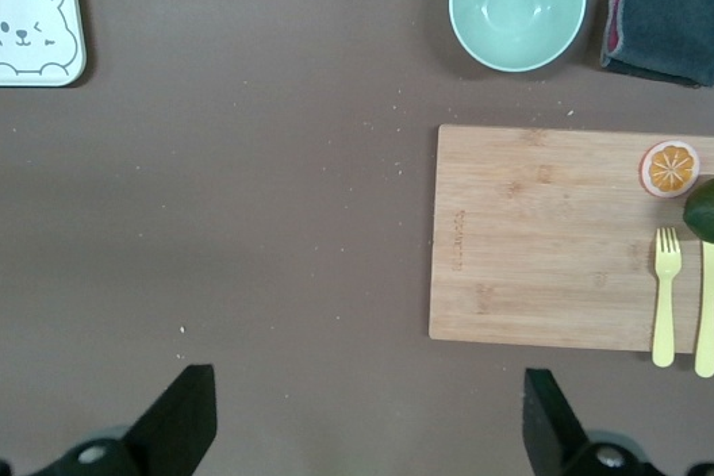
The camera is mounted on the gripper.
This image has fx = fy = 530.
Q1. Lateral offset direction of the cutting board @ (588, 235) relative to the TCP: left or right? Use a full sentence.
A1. In the photo, the cutting board is found to the right of the gripper.

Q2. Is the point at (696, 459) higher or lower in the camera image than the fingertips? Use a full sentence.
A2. In the camera image, the point at (696, 459) appears lower than the fingertips.

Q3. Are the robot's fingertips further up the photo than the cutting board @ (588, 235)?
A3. No.

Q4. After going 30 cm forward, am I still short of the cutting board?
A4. yes

